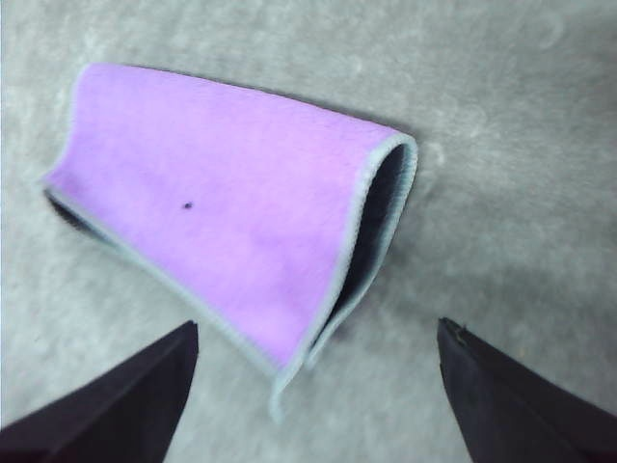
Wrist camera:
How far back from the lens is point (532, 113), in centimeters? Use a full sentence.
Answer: In camera coordinates, point (532, 113) has a depth of 16.5cm.
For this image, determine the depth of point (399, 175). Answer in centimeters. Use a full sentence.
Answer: The distance from the camera to point (399, 175) is 18.4cm.
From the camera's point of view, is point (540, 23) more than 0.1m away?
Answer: Yes
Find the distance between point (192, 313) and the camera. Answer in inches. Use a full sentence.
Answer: The range from the camera to point (192, 313) is 9.3in.
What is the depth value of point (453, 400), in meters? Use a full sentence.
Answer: Point (453, 400) has a depth from the camera of 0.113m.
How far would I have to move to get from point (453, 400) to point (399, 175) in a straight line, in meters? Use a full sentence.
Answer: Going straight from point (453, 400) to point (399, 175) covers 0.098m.
